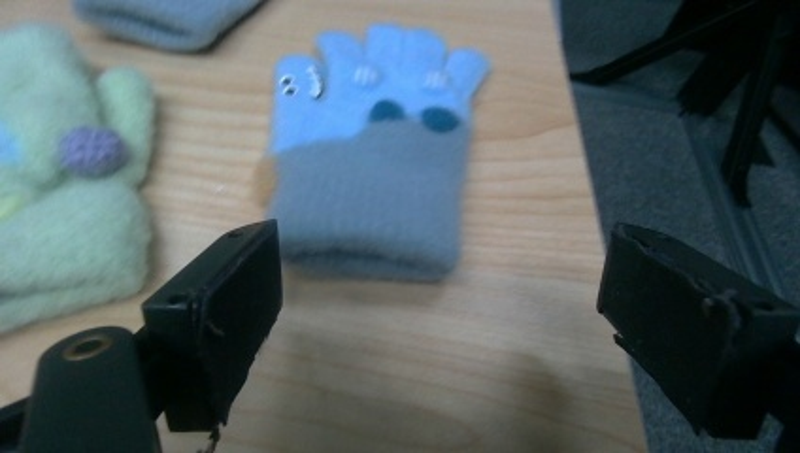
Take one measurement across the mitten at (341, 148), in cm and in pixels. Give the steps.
True size: about 6.6 cm
Endpoints: (273, 143), (466, 158)
Size in pixels = sqrt((466 - 273)^2 + (158 - 143)^2) = 194 px
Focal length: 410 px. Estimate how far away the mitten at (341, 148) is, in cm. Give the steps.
Distance = focal length * true size / size in pixels = 410 * 6.6 / 194 = 13.9 cm
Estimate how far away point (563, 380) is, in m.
0.111
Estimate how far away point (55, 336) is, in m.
0.107
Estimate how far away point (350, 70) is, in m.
0.166
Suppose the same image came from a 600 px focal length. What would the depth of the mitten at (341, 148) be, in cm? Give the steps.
Distance = focal length * true size / size in pixels = 600 * 6.6 / 194 = 20.4 cm
